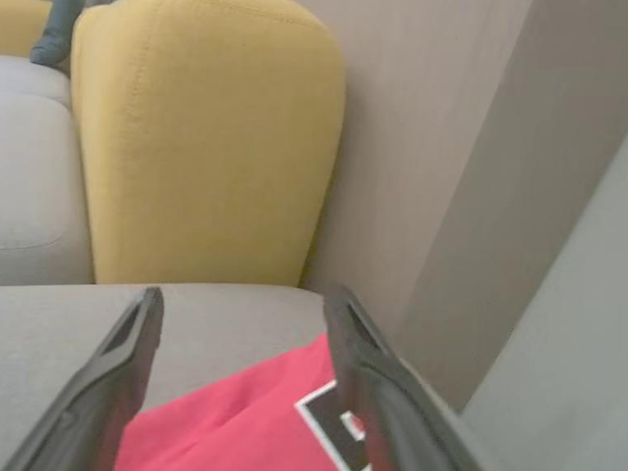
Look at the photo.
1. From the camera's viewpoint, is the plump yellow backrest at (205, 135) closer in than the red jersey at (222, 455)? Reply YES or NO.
NO
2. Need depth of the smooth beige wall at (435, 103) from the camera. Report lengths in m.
0.468
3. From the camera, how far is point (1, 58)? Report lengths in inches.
71.3
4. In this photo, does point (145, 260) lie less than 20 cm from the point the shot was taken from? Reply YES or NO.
NO
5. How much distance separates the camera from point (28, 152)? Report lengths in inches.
27.8
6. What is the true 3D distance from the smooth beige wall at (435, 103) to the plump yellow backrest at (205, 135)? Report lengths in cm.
25.0
